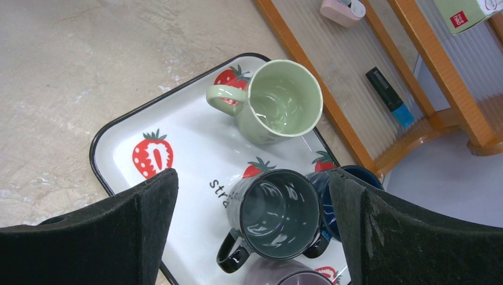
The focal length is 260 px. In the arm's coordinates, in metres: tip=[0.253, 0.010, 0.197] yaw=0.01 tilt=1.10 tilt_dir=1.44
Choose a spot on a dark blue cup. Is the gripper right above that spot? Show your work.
Dark blue cup: pixel (318, 177)
Spot straight below the gripper: (214, 184)
Error right in the picture ≈ 0.117 m
Error up in the picture ≈ 0.008 m
Picture right, in the arm's axes = (cos(yaw), sin(yaw)) = (cos(0.01), sin(0.01)) = (1.000, 0.010)
Picture up, in the arm's axes = (-sin(yaw), cos(yaw)) = (-0.010, 1.000)
Move = error right × picture right + error up × picture up = 0.117 × (1.000, 0.010) + 0.008 × (-0.010, 1.000) = (0.117, 0.009) m
Target = tip + move = (0.253, 0.010) + (0.117, 0.009) = (0.370, 0.019) m
Distance to move = √(0.117² + 0.009²) = 0.117 m
Lined up (within 0.02 m)? 0.117 ≥ 0.02, so no
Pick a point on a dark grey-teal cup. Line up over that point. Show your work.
Dark grey-teal cup: pixel (273, 208)
Spot straight below the gripper: (214, 184)
Error right in the picture ≈ 0.078 m
Error up in the picture ≈ -0.030 m
Picture right, in the arm's axes = (cos(yaw), sin(yaw)) = (cos(0.01), sin(0.01)) = (1.000, 0.010)
Picture up, in the arm's axes = (-sin(yaw), cos(yaw)) = (-0.010, 1.000)
Move = error right × picture right + error up × picture up = 0.078 × (1.000, 0.010) + (-0.030) × (-0.010, 1.000) = (0.078, -0.029) m
Target = tip + move = (0.253, 0.010) + (0.078, -0.029) = (0.331, -0.019) m
Distance to move = √(0.078² + (-0.029)²) = 0.083 m
Lined up to begin with (within 0.02 m)? 0.083 ≥ 0.02, so no
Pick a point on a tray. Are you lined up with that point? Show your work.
Tray: pixel (203, 148)
Spot straight below the gripper: (214, 184)
Error right in the picture ≈ -0.016 m
Error up in the picture ≈ 0.046 m
Picture right, in the arm's axes = (cos(yaw), sin(yaw)) = (cos(0.01), sin(0.01)) = (1.000, 0.010)
Picture up, in the arm's axes = (-sin(yaw), cos(yaw)) = (-0.010, 1.000)
Move = error right × picture right + error up × picture up = -0.016 × (1.000, 0.010) + 0.046 × (-0.010, 1.000) = (-0.016, 0.046) m
Target = tip + move = (0.253, 0.010) + (-0.016, 0.046) = (0.237, 0.056) m
Distance to move = √((-0.016)² + 0.046²) = 0.049 m
Lined up (within 0.02 m)? 0.049 ≥ 0.02, so no
